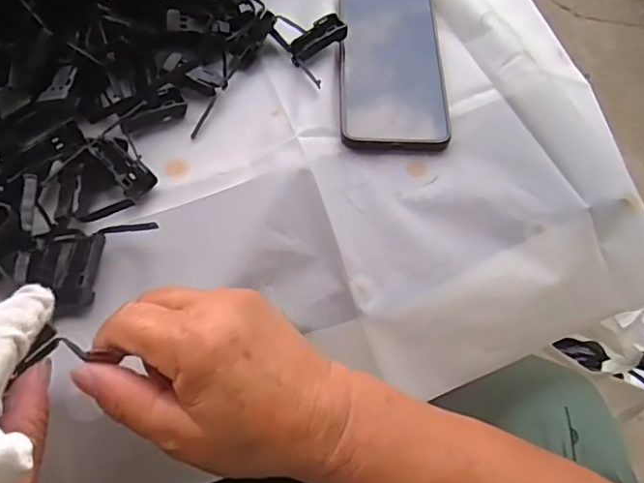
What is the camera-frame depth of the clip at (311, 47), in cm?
43.2
